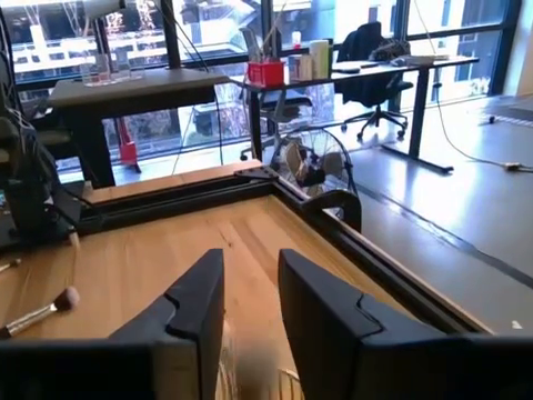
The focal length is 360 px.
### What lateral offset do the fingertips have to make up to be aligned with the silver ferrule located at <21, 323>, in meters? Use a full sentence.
The lateral shift required before the jaws line up with the silver ferrule located at <21, 323> is 0.211 meters to the left.

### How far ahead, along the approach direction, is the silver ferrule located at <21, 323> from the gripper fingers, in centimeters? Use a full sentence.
In the pointing direction, the distance still to close between the jaws and the silver ferrule located at <21, 323> is 19.4 centimeters.

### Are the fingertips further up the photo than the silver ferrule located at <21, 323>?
Yes.

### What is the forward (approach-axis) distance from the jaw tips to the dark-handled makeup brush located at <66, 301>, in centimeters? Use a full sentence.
The axial distance from the jaws to the dark-handled makeup brush located at <66, 301> is 21.8 centimeters.

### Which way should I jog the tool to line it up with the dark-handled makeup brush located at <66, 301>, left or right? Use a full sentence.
To line up with the dark-handled makeup brush located at <66, 301>, the gripper must shift left.

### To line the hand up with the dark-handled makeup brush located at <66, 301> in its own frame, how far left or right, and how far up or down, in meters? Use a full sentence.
Move the gripper 0.175 meters to the left and 0.176 meters down.

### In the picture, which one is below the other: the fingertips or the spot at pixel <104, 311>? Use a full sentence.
In the picture, the spot at pixel <104, 311> is below the fingertips.

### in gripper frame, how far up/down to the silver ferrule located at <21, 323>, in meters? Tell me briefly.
The gripper should go 0.185 meters down.

